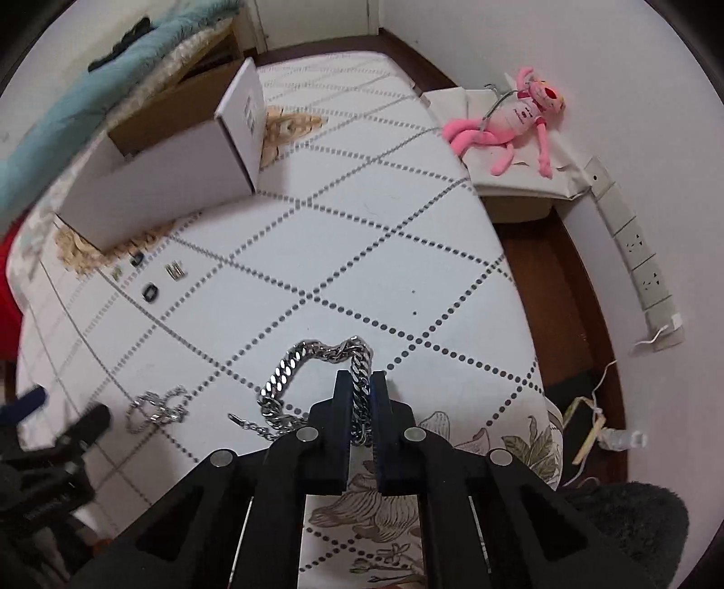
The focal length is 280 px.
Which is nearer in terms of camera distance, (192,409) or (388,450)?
(388,450)

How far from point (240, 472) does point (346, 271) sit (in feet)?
0.39

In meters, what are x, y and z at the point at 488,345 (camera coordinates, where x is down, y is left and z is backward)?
(0.020, -0.069, -0.137)

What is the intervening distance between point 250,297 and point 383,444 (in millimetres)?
116

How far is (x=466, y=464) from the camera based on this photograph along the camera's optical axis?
6.5cm

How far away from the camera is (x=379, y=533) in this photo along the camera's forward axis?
0.11 m

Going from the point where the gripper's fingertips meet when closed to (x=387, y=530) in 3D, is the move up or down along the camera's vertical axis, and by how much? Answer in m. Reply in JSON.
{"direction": "down", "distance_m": 0.074}

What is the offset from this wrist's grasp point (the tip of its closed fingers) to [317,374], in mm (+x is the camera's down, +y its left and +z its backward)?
(-3, 22, -8)

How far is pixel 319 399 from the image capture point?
0.13 metres

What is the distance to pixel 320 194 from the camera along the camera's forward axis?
0.18 m

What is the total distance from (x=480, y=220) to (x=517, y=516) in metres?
0.17

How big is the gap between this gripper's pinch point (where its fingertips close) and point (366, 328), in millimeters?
30

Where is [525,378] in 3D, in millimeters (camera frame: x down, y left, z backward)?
(38, -89, -128)

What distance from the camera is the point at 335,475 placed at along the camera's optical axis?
0.203 feet

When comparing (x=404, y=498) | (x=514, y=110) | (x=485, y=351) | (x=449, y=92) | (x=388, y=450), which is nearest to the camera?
(x=388, y=450)

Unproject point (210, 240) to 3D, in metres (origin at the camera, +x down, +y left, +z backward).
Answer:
(-0.047, 0.103, -0.170)

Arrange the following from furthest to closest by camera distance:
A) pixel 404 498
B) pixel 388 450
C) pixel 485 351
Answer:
pixel 485 351 > pixel 404 498 > pixel 388 450

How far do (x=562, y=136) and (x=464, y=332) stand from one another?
70.7cm

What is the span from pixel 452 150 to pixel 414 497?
23.9 centimetres

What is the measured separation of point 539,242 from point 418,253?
27.99 inches

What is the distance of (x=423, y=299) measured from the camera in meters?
0.15

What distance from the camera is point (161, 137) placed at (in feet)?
0.64

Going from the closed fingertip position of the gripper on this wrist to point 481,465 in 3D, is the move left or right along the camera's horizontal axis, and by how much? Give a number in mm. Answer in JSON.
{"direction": "right", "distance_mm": 32}

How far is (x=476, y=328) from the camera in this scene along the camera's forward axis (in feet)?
0.46

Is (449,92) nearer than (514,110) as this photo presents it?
No

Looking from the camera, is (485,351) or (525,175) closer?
(485,351)

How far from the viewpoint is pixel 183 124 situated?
195 mm
